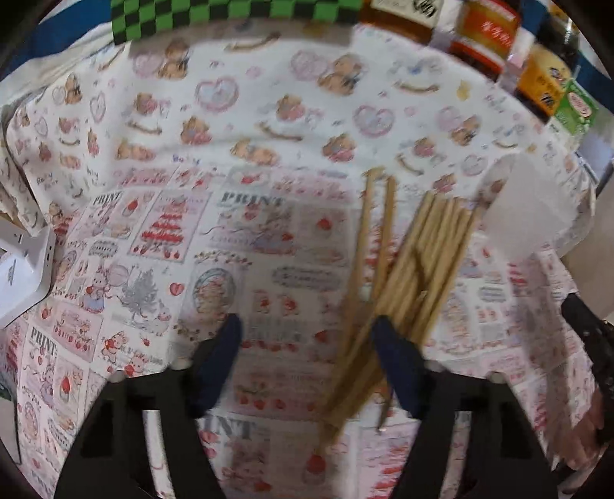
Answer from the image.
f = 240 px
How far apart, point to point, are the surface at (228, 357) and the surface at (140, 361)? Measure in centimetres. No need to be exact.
7 cm
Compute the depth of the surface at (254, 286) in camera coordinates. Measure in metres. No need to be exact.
0.15 m
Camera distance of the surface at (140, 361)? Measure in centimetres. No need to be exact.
11 cm
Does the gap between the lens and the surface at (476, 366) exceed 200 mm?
no
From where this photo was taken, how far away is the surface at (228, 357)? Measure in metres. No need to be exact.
0.09 m
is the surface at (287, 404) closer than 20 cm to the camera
yes
